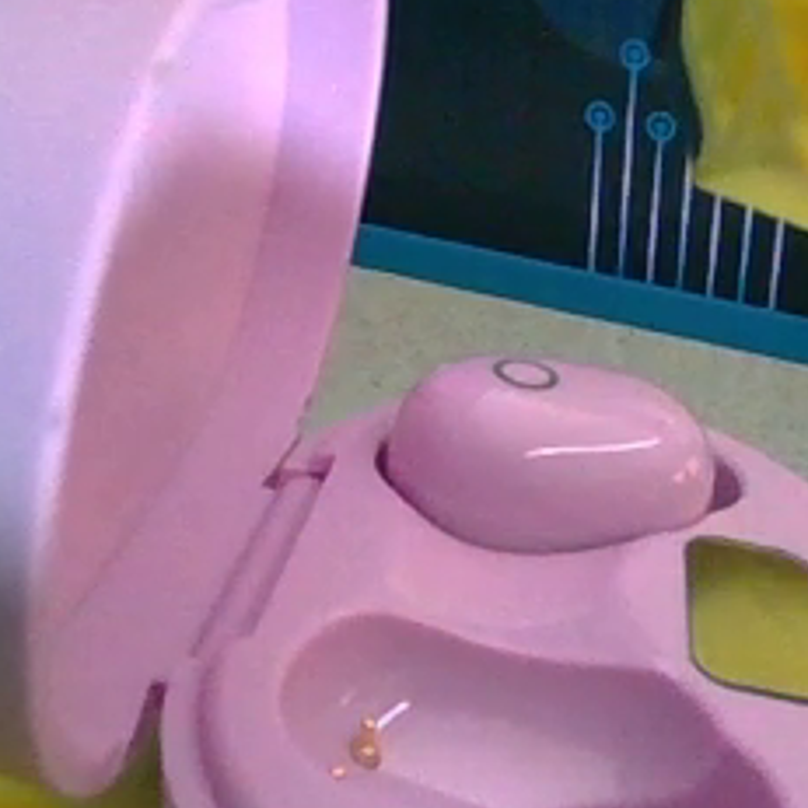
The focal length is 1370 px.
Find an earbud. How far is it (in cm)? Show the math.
Location: (529, 459)
Edge pixels: (385, 441), (711, 477)
Apparent size = sqrt((711 - 385)^2 + (477 - 441)^2) = 328 px
Physical size: about 2.0 cm
Distance = focal length * physical size / apparent size = 1370 * 2.0 / 328 = 8.4 cm
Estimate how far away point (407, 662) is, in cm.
6.8
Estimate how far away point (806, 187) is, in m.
0.131
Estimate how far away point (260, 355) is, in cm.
9.2
